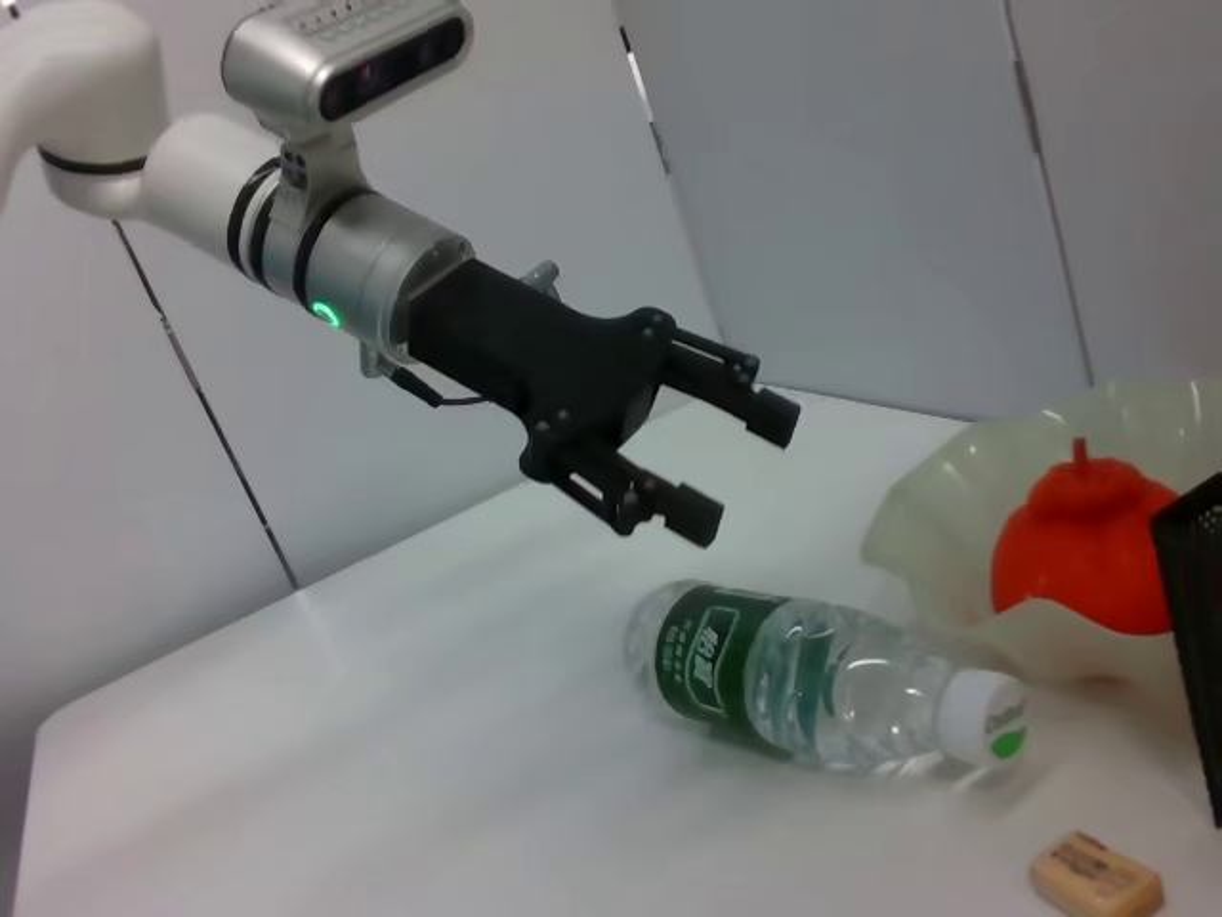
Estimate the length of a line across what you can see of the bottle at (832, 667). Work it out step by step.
Actual span ≈ 6.5 cm
Opposite edges: (797, 761), (854, 609)
Span in pixels = sqrt((854 - 797)^2 + (761 - 609)^2) = 162 px
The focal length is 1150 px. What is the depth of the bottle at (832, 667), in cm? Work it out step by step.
Depth = focal length * actual span / span in pixels = 1150 * 6.5 / 162 = 46.1 cm
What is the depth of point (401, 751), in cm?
59.3
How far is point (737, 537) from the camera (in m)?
0.699
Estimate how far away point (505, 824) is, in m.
0.499
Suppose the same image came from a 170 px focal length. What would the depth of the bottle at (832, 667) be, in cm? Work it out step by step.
Depth = focal length * actual span / span in pixels = 170 * 6.5 / 162 = 6.8 cm
